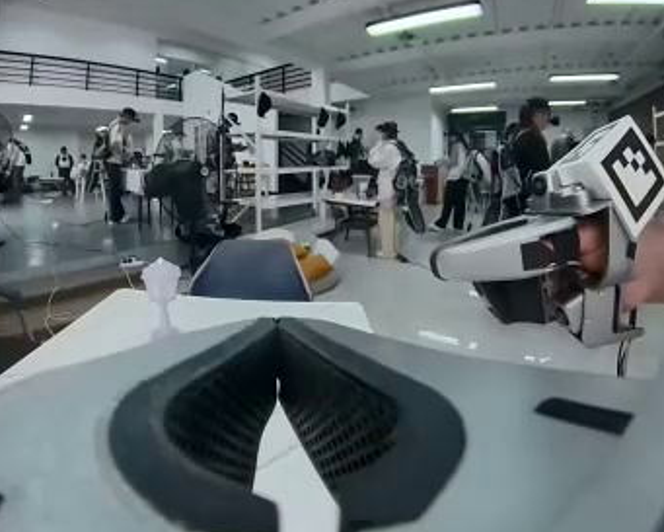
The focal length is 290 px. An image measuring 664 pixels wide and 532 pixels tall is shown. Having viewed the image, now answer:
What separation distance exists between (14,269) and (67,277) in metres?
0.531

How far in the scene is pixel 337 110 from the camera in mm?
3742

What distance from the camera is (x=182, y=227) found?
2.498m

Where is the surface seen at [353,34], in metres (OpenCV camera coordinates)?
(0.427, -3.055, 3.186)

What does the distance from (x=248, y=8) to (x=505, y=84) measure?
4.622 metres

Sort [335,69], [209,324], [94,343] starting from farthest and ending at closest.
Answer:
1. [335,69]
2. [209,324]
3. [94,343]

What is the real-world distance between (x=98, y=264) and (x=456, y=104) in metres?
5.879

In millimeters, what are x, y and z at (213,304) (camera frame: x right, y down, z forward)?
(-313, 116, 771)

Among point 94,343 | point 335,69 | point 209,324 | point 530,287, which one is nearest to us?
point 530,287

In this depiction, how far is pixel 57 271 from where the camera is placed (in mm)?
1785

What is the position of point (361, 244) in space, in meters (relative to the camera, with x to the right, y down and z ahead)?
(0.389, -0.274, 3.978)

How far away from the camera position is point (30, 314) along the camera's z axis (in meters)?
1.380

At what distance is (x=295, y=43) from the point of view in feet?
10.873

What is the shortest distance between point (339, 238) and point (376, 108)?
2452mm

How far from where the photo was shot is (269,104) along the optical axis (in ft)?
8.490

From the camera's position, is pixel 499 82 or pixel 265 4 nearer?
pixel 265 4

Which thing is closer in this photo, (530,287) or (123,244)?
(530,287)

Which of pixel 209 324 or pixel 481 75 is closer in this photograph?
pixel 209 324

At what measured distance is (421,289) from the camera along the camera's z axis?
2.726 metres

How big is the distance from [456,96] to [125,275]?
566.6 cm

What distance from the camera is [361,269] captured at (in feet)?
10.355

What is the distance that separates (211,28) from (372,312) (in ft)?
10.664

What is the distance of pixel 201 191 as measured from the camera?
2.393 m
